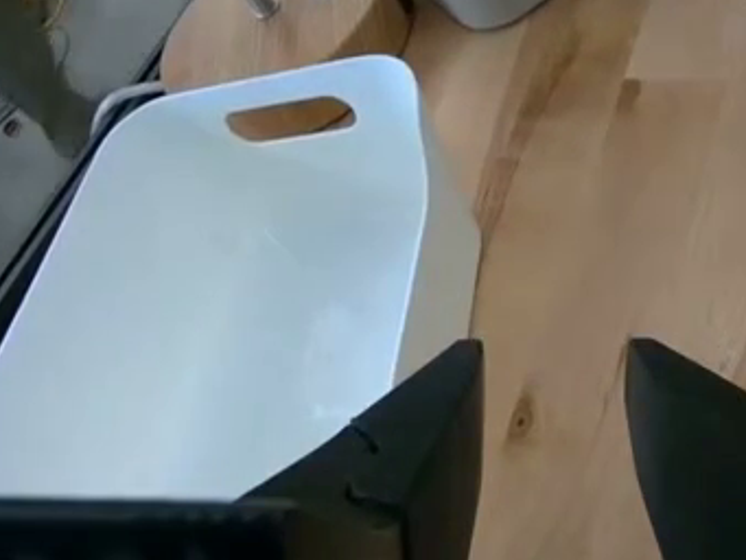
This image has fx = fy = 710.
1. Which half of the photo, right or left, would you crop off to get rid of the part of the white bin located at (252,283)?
left
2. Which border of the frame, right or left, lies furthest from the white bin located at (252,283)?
right
